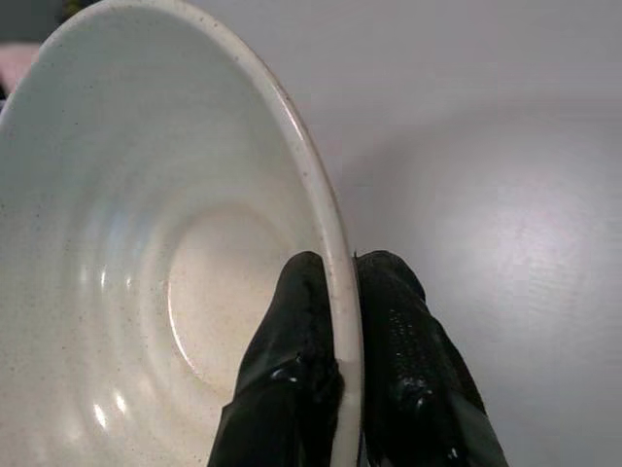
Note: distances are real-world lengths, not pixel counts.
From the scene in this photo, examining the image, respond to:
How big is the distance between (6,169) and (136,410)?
0.331 feet

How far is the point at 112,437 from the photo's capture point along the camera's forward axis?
0.15m

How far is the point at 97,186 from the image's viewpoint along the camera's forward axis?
151mm

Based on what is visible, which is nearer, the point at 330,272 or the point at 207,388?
the point at 330,272

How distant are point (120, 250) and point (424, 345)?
5.35 inches

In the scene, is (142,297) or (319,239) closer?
(319,239)

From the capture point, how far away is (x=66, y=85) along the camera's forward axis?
0.13 m

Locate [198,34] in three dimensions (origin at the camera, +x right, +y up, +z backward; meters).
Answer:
(-0.024, 0.041, -0.083)

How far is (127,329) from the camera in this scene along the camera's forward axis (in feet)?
0.51

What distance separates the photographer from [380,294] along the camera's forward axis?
0.230 ft

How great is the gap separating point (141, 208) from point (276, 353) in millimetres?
111

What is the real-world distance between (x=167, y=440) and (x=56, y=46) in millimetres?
136

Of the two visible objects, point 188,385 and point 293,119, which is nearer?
point 293,119

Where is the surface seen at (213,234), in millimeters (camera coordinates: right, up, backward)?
(-35, -2, -140)

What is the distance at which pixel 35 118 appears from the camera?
0.14 metres

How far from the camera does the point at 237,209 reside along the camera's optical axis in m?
0.13

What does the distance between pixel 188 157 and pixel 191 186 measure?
0.036 ft

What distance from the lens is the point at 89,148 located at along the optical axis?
14.3 centimetres

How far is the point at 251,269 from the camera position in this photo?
13.2cm

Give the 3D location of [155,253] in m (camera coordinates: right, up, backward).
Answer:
(-0.061, -0.010, -0.154)

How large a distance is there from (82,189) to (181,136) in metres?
0.05
